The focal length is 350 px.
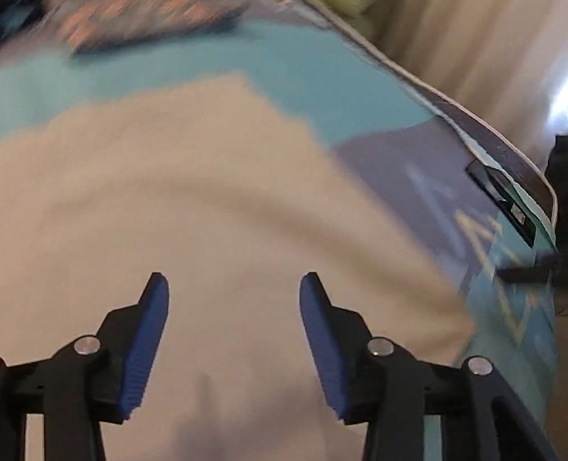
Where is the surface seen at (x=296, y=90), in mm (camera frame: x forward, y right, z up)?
(333, 15, 140)

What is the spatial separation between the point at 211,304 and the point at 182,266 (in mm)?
27

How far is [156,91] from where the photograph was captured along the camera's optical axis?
0.857 ft

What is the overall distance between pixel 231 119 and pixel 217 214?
0.092 m

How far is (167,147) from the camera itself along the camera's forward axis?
0.230 m

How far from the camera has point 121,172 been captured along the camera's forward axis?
20.9 centimetres

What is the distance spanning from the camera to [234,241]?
0.206 m

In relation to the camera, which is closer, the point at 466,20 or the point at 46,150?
the point at 46,150

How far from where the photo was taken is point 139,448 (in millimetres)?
131

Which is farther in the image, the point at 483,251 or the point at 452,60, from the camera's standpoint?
the point at 452,60

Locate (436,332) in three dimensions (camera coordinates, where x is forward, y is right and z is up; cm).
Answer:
(21.3, 10.4, -7.0)

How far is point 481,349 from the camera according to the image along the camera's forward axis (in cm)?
22.8

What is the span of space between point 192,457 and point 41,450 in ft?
0.243

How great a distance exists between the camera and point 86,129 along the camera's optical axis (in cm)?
21.8

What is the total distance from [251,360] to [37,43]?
1.220ft

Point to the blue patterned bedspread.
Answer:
(131, 70)

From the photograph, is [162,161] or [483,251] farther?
[483,251]

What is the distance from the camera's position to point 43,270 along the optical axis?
159 millimetres

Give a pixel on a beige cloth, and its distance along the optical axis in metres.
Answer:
(95, 229), 0.183 metres

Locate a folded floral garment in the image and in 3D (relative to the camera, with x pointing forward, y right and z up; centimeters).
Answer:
(148,13), at (30.5, -14.2, 23.5)
